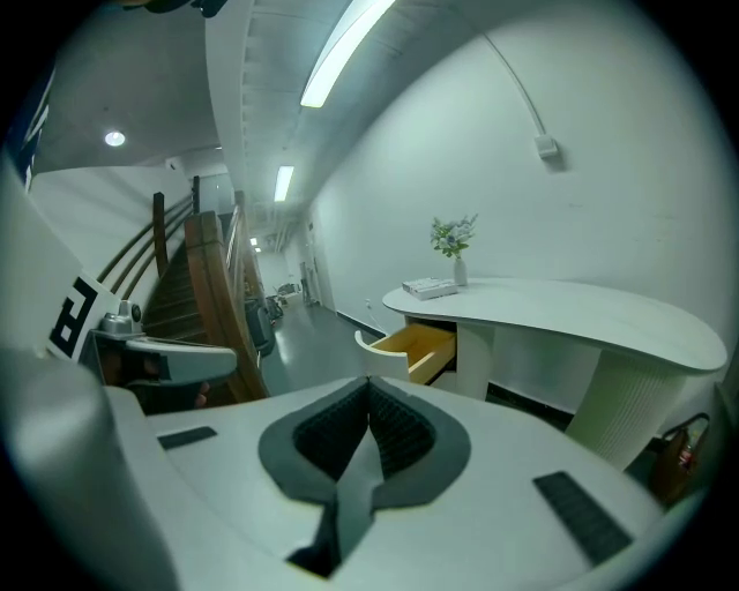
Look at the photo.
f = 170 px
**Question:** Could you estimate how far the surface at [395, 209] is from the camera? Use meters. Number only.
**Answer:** 1.306

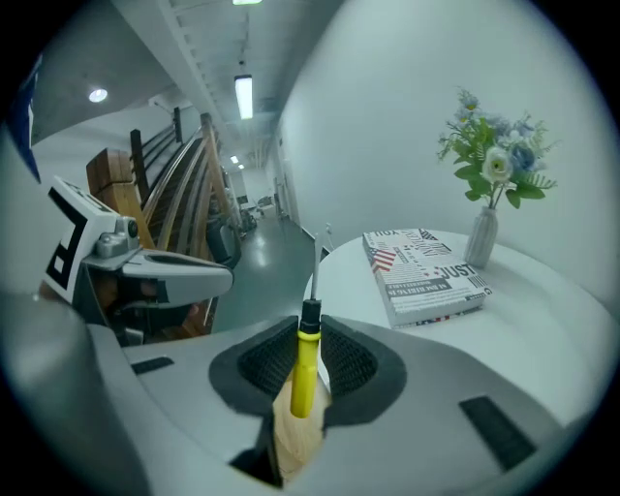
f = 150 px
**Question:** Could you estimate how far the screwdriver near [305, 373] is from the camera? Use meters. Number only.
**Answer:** 0.099

